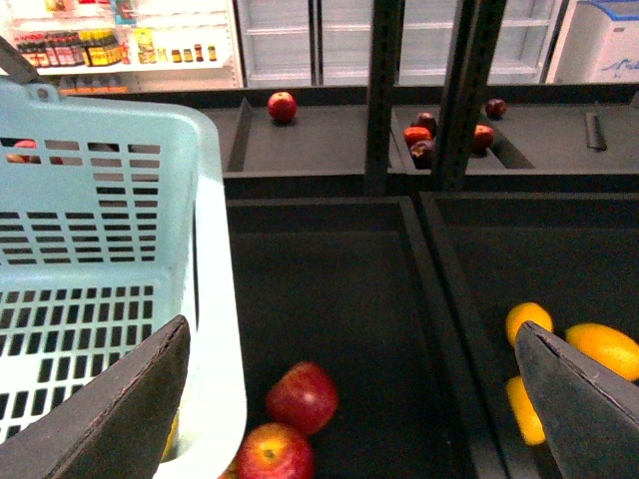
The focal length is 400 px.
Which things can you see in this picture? There is a pale slotted basket, some round red items, several yellow items, black compartments with dividers, white racks at the back and two dark gripper fingers.
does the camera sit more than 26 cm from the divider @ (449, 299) Yes
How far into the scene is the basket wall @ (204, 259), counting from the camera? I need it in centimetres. 23.2
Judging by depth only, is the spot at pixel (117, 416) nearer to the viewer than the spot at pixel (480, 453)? Yes
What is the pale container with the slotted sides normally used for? It is normally used for holding and carrying things, such as shopping or produce.
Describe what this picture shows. Two dark gripper fingers reach in over black display compartments holding a few red and yellow items that look like fruit, with a pale slotted basket on the left and white shelving behind.
